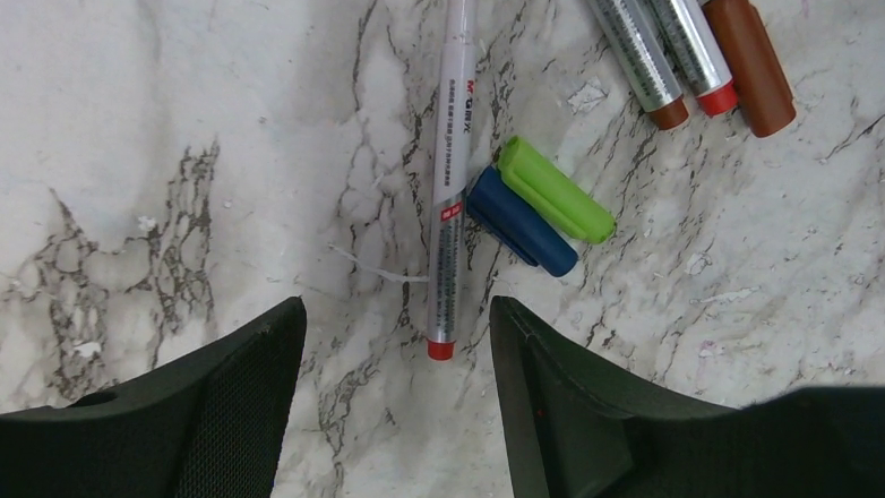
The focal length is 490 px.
Would a coin placed midway between the white pen seen at <457, 65> and the dark cap seen at <764, 91> be on the left of the dark cap seen at <764, 91> in the photo? Yes
If the dark cap seen at <764, 91> got shoved toward the green cap seen at <538, 181>, would it move to the right from the camera's view? No
When handing tools across in bottom-to-top image order, which of the green cap seen at <538, 181> or the white pen seen at <457, 65> passes over first? The green cap
If the photo were rotated 90 degrees clockwise, which would be further left: the dark cap seen at <764, 91> or the green cap seen at <538, 181>? The green cap
